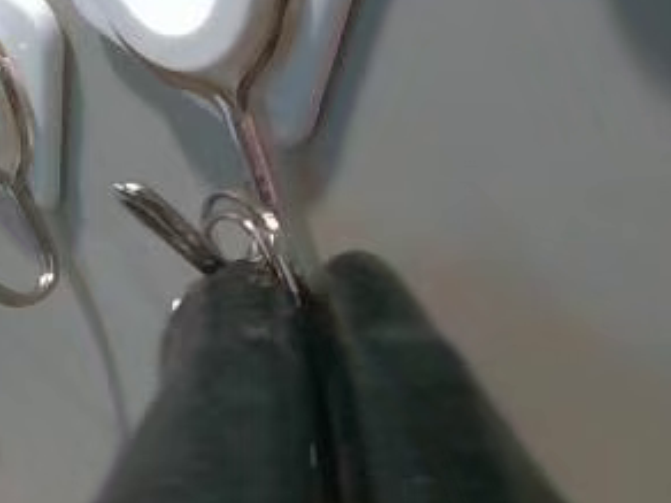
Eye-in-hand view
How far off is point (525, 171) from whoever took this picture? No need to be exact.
Estimated at 0.10 m.
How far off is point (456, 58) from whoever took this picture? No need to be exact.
Estimated at 0.10 m.
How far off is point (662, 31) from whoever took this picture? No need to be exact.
Estimated at 0.08 m.
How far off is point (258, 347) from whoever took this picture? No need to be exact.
Estimated at 0.08 m.
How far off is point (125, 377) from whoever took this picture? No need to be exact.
Estimated at 0.17 m.
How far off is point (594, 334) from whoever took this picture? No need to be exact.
Estimated at 0.10 m.
